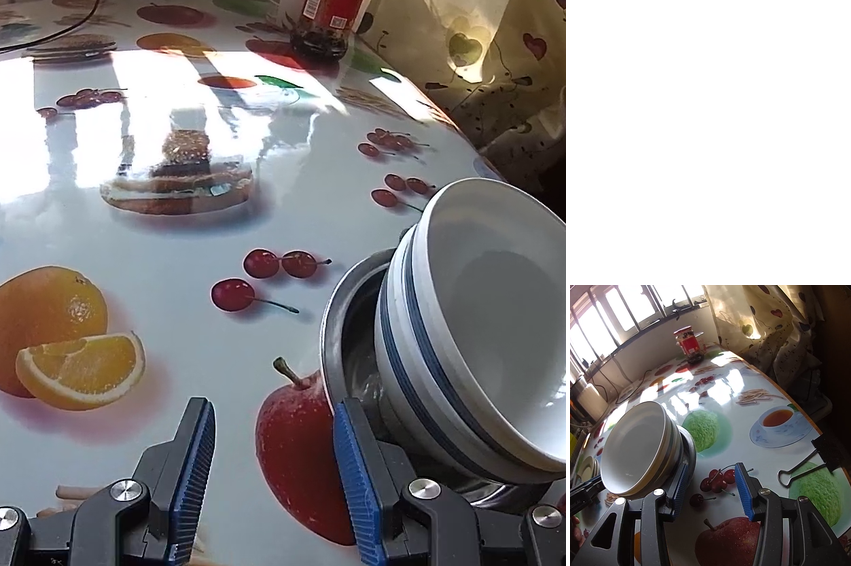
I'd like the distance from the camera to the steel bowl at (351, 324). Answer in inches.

Approximately 6.3 in.

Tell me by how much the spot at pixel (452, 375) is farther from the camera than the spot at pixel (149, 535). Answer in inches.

Approximately 1.4 in.

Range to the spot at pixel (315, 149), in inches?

It's 11.5 in away.

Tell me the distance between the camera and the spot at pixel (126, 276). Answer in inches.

The spot at pixel (126, 276) sits about 7.3 in away.

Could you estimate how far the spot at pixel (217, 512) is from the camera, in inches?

5.4 in.

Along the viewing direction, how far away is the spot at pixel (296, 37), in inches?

Estimated at 15.8 in.

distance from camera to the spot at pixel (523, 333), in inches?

Close to 6.3 in.

